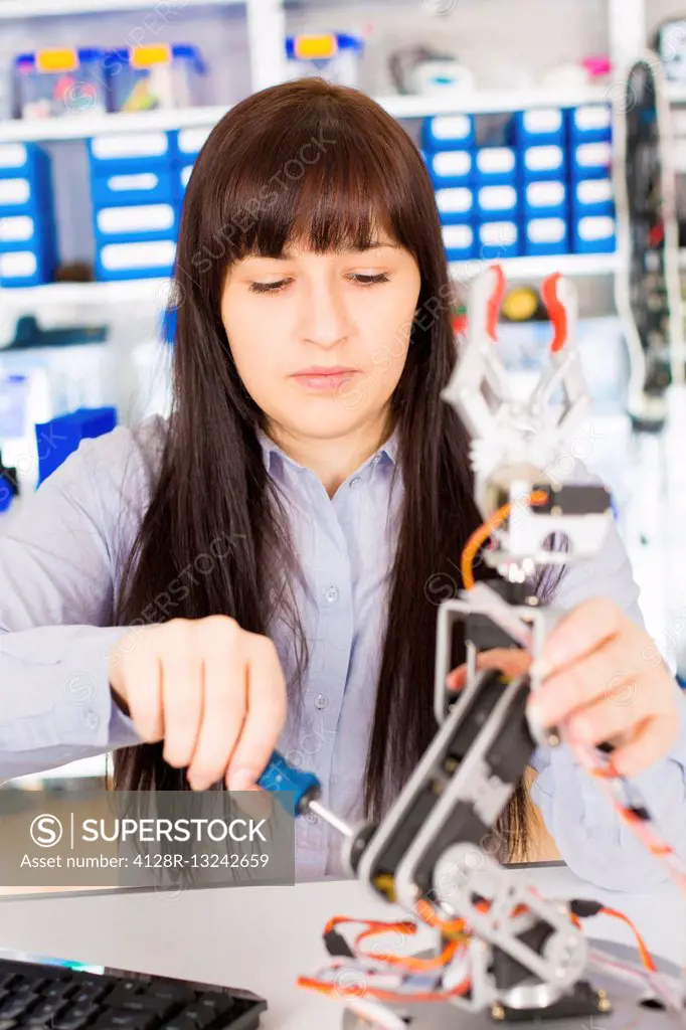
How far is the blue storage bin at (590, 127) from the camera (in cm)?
220.7
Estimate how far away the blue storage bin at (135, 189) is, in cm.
219.5
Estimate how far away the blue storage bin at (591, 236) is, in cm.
225.0
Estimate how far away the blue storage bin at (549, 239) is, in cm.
223.6
